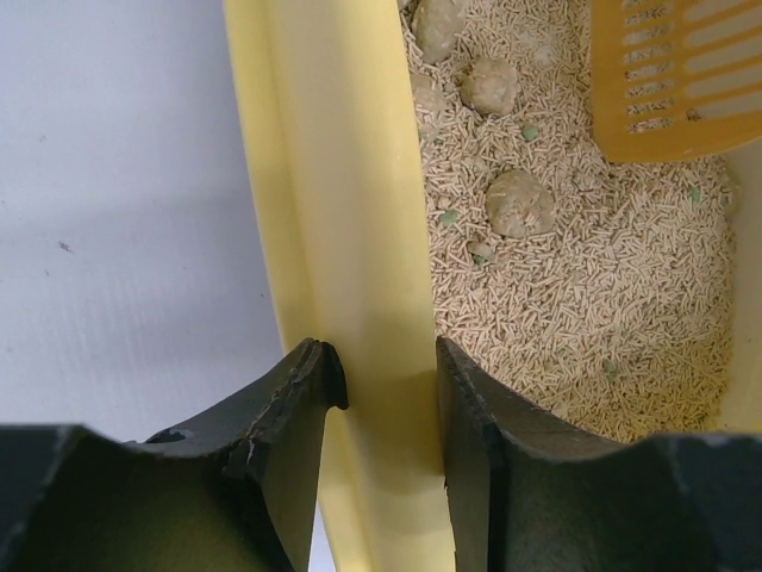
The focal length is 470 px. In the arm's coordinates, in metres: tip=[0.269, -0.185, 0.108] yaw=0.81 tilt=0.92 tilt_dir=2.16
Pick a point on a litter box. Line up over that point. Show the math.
Litter box: pixel (318, 66)
Where the gripper would land: (381, 347)
Error right in the image ~ -0.026 m
Error up in the image ~ 0.065 m
Image right, in the arm's axes = (cos(yaw), sin(yaw)) = (cos(0.81), sin(0.81)) = (0.689, 0.724)
Image up, in the arm's axes = (-sin(yaw), cos(yaw)) = (-0.724, 0.689)
Move = error right * image right + error up * image up = -0.026 * (0.689, 0.724) + 0.065 * (-0.724, 0.689) = (-0.065, 0.026) m
Goal = tip + move = (0.269, -0.185) + (-0.065, 0.026) = (0.204, -0.159) m
Distance to move = sqrt((-0.065)**2 + 0.026**2) = 0.070 m
Lined up already (within 0.02 m)? 0.070 >= 0.02, so no
